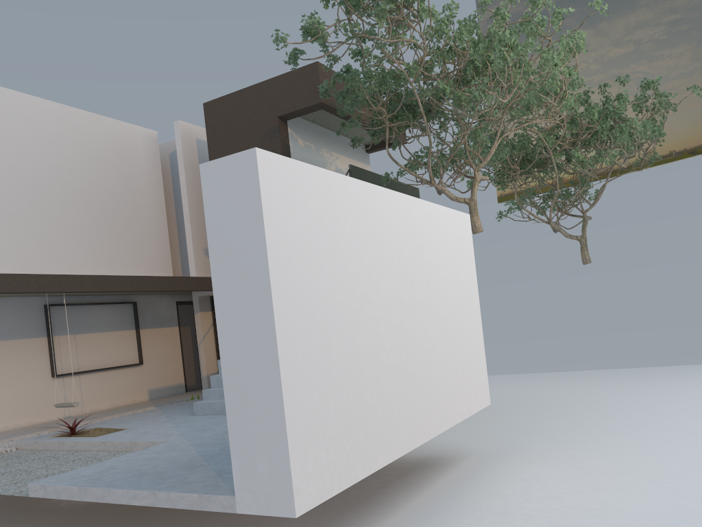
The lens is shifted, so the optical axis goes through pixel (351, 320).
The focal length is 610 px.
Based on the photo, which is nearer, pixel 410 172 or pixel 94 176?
pixel 410 172

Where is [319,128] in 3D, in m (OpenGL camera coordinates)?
(-0.66, 3.96, -12.47)

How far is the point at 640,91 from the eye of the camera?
1324 cm

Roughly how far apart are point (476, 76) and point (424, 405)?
5.49 meters

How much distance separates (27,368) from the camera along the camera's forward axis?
10.3 metres

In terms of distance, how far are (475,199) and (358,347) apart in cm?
545

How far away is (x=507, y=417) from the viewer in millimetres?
9956

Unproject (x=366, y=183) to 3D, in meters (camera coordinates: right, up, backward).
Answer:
(0.13, 1.16, -5.12)

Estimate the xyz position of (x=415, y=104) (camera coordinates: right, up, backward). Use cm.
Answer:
(104, 351, -983)

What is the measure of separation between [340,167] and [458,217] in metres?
6.53

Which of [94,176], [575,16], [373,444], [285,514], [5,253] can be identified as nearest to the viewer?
[285,514]

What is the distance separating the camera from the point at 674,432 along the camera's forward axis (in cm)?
766

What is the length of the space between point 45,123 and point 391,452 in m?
9.62

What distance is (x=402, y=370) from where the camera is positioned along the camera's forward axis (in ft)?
17.6

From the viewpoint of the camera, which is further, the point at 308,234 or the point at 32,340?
the point at 32,340

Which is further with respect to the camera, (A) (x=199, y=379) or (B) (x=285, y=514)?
(A) (x=199, y=379)

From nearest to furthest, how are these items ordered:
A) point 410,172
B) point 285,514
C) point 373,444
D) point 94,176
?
point 285,514, point 373,444, point 410,172, point 94,176

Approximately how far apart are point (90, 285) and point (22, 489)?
14.3 feet

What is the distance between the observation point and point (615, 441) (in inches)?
297

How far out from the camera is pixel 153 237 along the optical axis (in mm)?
12968

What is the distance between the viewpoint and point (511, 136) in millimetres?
21180

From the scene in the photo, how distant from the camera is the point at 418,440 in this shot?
5536 millimetres

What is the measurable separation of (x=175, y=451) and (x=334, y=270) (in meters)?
2.75
